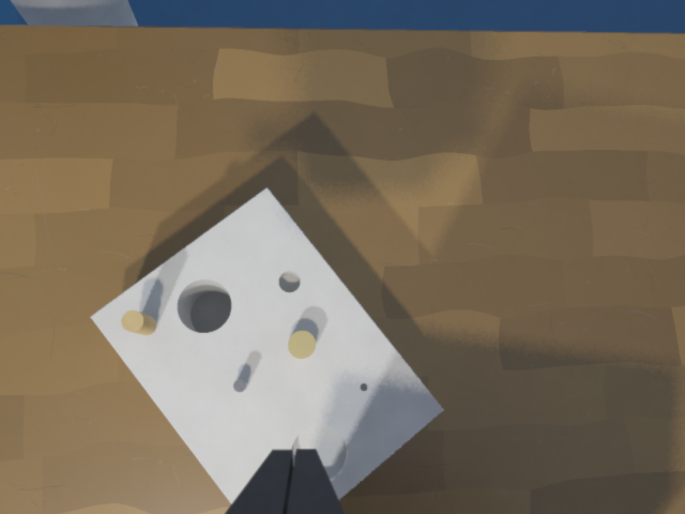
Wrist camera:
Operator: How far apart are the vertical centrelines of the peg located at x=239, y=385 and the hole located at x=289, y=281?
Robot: About 59 mm
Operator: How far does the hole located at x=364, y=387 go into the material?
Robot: About 4 mm
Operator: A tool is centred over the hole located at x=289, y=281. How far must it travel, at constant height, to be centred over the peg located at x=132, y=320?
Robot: About 77 mm
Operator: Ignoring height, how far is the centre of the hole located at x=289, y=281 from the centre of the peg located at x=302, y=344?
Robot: About 34 mm
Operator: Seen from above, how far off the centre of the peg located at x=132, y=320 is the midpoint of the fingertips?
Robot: About 86 mm
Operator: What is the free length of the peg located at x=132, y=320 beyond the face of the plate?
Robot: About 34 mm
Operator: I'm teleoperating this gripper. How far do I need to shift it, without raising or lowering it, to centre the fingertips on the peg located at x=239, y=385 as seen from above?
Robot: About 28 mm
